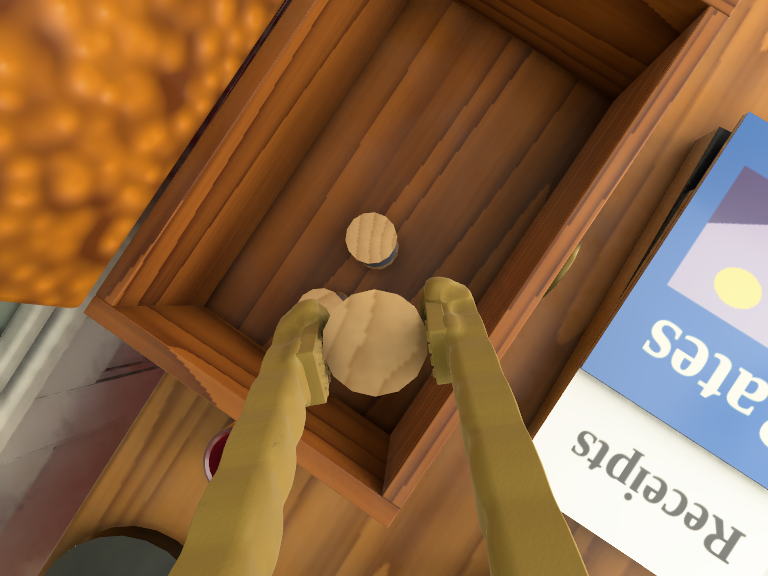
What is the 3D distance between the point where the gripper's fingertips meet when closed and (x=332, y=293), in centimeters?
13.6

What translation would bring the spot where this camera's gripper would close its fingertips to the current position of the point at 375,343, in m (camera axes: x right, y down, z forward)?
(0.000, 0.005, -0.025)

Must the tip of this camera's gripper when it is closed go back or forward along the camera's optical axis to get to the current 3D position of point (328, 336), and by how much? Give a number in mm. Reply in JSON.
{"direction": "back", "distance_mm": 24}

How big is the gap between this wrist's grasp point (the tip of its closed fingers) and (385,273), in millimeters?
187

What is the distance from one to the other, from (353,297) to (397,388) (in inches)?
1.26

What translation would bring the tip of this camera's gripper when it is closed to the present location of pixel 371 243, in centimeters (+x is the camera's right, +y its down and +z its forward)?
(-0.6, -4.2, 13.2)

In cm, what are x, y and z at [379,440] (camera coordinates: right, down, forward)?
(-0.3, 10.7, 32.5)

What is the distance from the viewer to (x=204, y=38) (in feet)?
0.72

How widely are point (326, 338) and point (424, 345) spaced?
0.03 meters

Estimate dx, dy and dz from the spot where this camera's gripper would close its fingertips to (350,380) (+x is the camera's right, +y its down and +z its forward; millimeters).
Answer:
(-8, 17, -25)

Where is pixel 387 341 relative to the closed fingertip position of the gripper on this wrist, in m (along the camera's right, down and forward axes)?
(0.004, 0.004, -0.025)

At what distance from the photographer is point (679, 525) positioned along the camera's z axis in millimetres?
317

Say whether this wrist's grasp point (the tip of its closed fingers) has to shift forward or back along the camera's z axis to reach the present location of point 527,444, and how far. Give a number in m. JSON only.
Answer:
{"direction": "back", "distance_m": 0.088}

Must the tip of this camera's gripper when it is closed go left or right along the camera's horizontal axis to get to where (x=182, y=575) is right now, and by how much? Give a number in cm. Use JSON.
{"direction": "left", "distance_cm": 2.8}

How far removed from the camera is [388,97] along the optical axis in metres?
0.36

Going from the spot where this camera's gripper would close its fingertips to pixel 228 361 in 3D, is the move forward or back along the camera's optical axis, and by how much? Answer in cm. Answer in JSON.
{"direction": "forward", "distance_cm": 11.2}

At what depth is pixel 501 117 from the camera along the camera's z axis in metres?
0.36

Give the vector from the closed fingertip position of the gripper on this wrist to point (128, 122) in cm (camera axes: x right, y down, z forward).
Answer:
(-11.4, -8.8, 3.9)

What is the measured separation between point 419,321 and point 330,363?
0.03 metres

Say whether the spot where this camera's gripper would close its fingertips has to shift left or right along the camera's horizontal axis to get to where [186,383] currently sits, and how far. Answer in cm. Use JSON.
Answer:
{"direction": "left", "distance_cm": 10.3}
